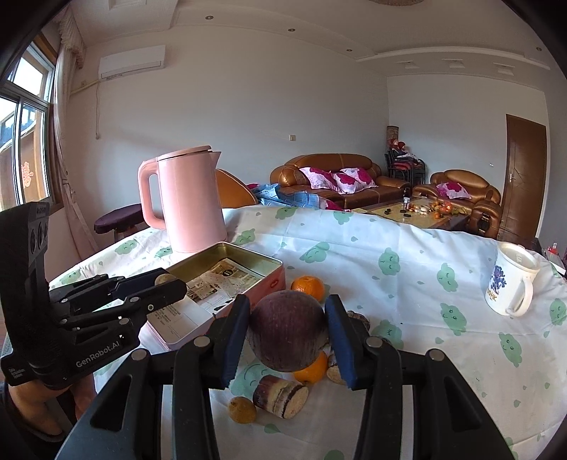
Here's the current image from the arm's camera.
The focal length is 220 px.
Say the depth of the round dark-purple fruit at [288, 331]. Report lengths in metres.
0.102
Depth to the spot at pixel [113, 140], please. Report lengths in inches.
62.8
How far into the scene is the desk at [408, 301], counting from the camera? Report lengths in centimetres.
28.1
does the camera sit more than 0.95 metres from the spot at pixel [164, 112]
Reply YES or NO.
YES
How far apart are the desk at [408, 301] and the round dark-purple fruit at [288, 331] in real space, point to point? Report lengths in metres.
0.259
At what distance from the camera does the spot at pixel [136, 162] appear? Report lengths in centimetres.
184.6
